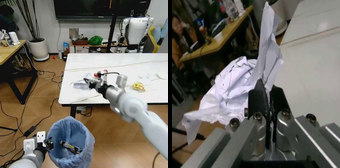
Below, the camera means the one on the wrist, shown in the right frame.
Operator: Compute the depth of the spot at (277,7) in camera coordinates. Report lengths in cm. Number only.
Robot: 206.7
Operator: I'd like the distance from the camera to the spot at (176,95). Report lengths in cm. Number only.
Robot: 234.2
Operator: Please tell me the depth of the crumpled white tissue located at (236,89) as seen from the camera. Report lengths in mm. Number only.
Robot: 173
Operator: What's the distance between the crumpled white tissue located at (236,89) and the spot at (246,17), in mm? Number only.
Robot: 1439
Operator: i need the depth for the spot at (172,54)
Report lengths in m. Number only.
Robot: 1.646
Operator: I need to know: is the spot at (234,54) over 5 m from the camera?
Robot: nope
